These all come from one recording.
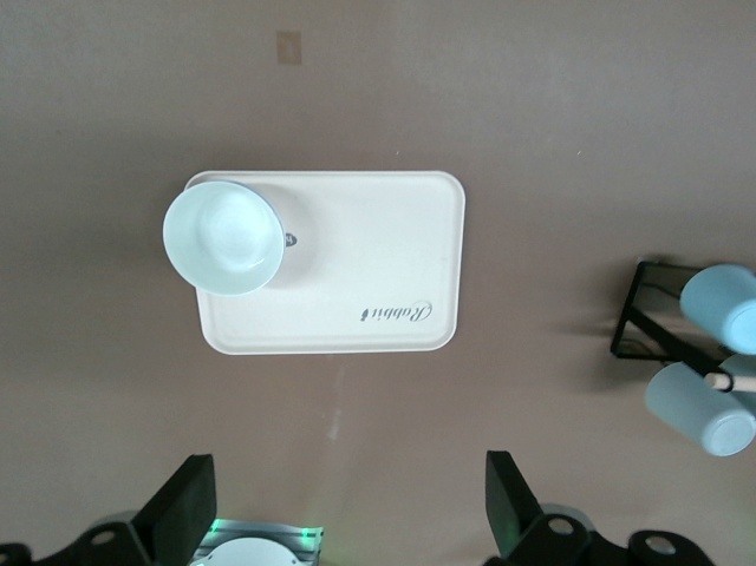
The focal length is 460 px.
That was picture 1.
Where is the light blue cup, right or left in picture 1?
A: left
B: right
B
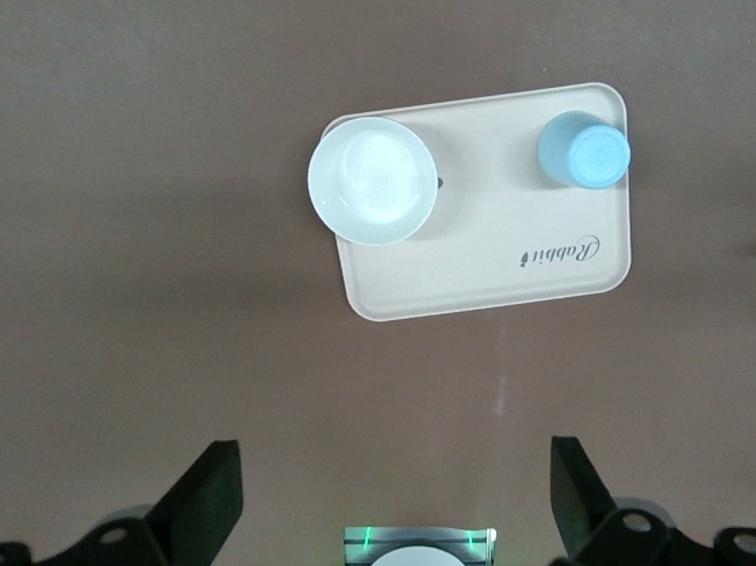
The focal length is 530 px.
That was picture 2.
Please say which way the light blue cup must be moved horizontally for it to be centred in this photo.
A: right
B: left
B
